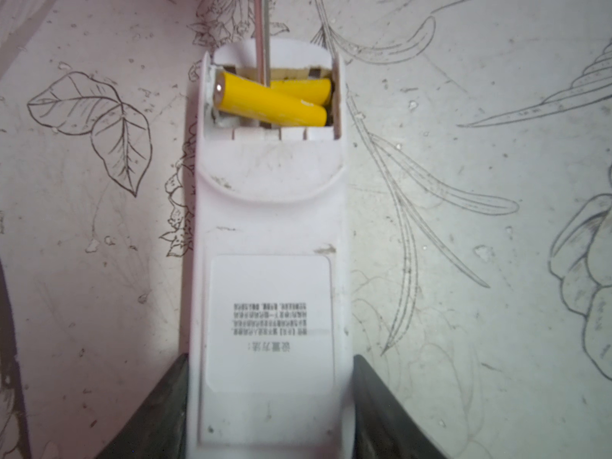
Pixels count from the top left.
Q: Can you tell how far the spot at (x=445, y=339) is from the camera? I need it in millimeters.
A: 108mm
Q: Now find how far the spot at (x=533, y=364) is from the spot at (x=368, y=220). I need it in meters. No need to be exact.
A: 0.08m
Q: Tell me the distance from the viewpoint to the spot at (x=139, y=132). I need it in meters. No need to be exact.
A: 0.10m
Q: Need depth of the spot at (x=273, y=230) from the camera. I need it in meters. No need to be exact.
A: 0.09m
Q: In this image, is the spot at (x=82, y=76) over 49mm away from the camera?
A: yes
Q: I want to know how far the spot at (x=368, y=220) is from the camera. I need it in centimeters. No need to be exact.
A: 11cm
